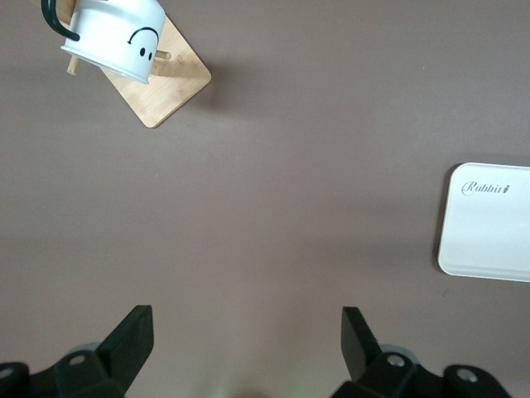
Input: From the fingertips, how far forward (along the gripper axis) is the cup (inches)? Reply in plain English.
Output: About 7.4in along the axis.
